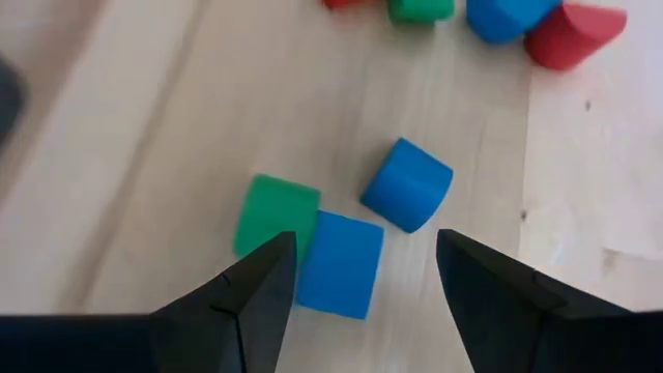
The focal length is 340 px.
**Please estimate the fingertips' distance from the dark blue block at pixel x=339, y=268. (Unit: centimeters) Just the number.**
2.8

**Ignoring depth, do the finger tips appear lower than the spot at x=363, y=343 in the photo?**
no

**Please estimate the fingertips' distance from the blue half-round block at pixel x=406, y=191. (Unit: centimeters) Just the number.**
4.6

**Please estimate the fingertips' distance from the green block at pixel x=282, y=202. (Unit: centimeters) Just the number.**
4.3

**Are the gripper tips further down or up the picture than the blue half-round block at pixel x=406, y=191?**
down

